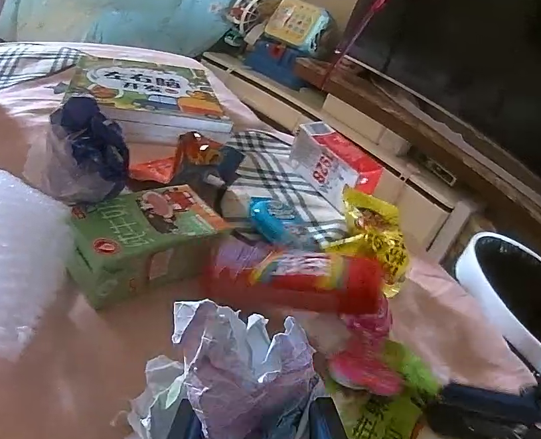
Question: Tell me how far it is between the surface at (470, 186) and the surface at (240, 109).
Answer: 833 mm

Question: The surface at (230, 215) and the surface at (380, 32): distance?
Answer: 1325 mm

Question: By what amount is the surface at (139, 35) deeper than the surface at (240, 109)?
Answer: 908 mm

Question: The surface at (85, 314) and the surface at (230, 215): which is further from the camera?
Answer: the surface at (230, 215)

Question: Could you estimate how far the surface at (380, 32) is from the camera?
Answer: 1353 mm

